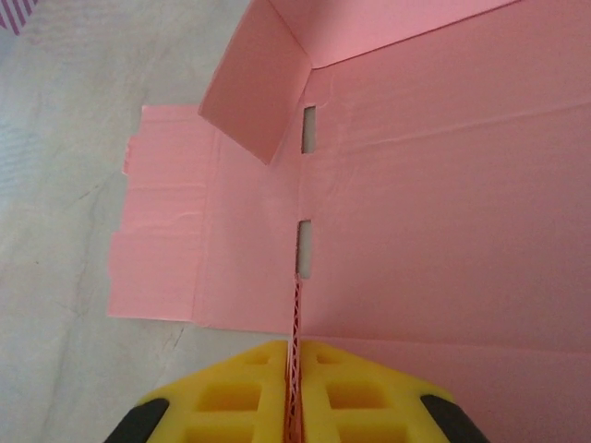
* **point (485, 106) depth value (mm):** 106
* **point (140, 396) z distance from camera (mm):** 144
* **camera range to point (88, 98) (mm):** 237
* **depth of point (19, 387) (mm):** 189
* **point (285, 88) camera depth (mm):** 135
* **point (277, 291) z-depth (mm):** 125
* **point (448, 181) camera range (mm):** 105
